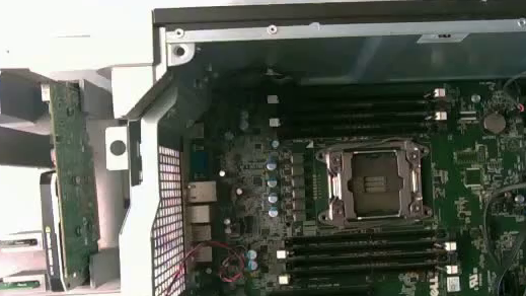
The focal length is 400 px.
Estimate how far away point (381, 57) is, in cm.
29.3
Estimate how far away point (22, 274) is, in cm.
34.9
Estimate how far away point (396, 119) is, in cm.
36.3
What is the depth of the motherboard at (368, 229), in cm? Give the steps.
Real span ≈ 26.0 cm
Edges: (192, 226), (482, 231)
Span in the image = √((482 − 192)² + (231 − 226)²) = 290 px
Distance from the camera = focal length × real span / span in the image = 400 × 26.0 / 290 = 35.9 cm
